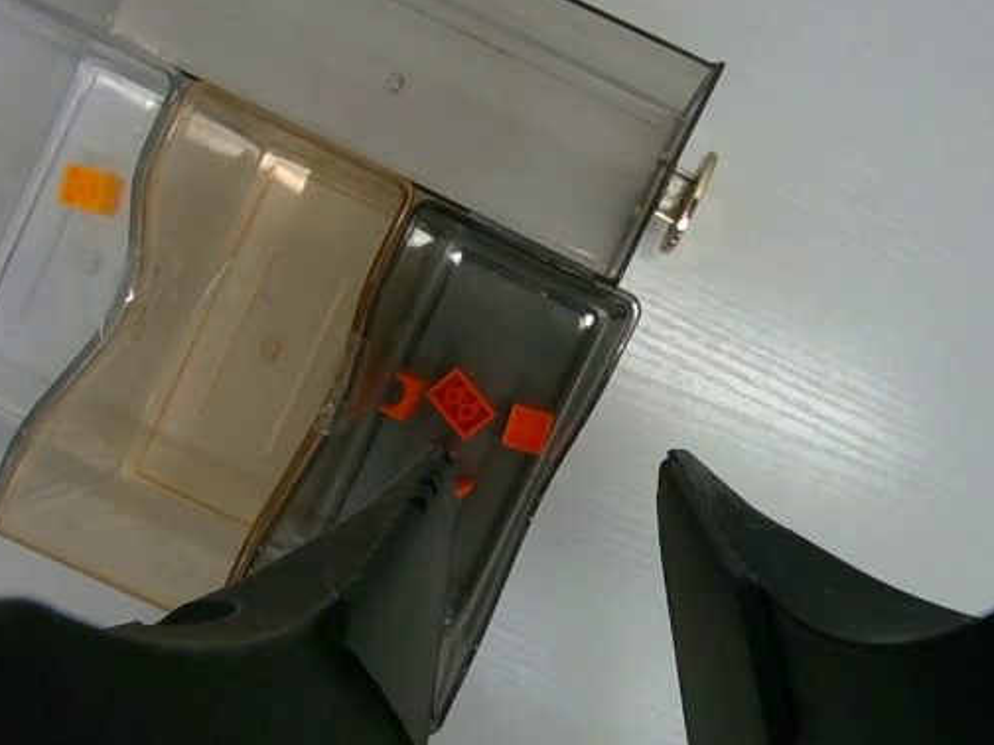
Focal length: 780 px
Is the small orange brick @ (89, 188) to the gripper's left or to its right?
Going by the photo, left.
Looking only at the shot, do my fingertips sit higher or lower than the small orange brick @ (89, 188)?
In the shot, the fingertips appear lower than the small orange brick @ (89, 188).
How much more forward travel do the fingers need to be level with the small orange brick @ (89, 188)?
Around 16.2 centimetres forward.
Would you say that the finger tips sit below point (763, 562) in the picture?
No.
